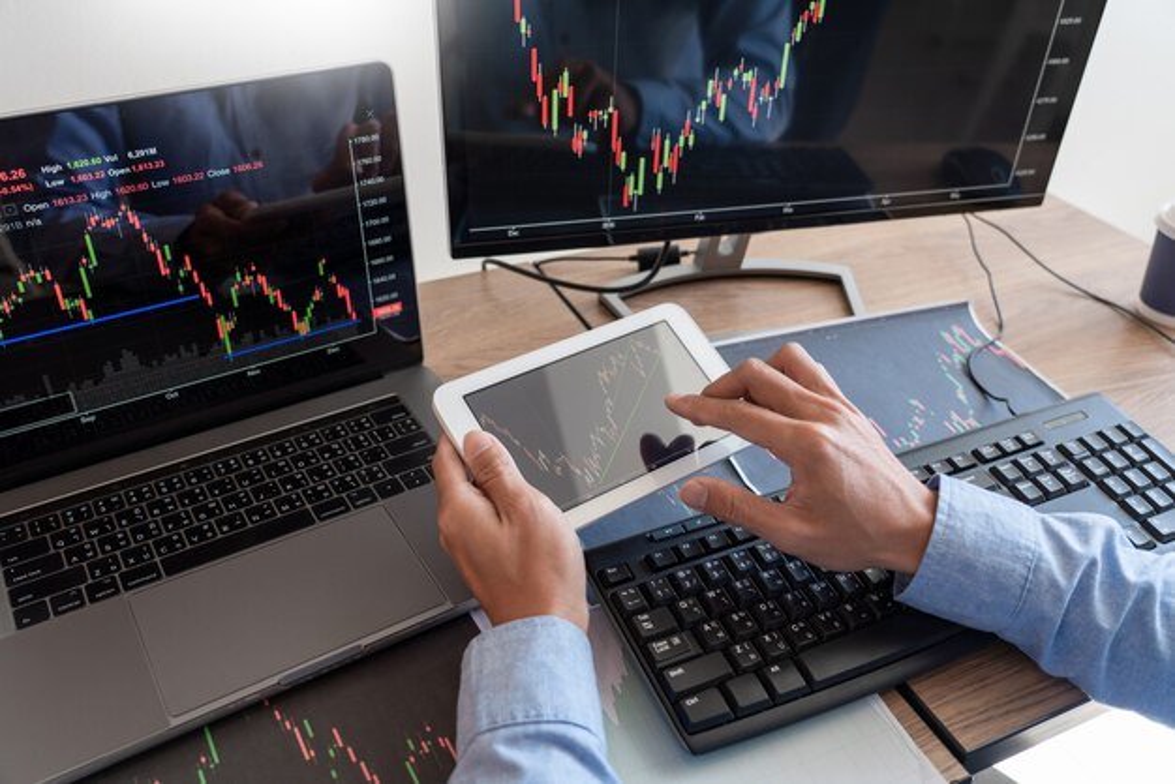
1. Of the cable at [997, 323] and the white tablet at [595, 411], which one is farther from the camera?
the cable
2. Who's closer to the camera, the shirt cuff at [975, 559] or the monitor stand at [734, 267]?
the shirt cuff
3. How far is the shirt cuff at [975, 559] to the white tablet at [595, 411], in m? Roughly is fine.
0.26 m
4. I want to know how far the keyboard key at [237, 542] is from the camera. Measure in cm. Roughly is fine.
93 cm
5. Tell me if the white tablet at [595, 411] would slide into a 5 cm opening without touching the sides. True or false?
false
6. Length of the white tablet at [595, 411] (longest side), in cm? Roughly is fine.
19 cm
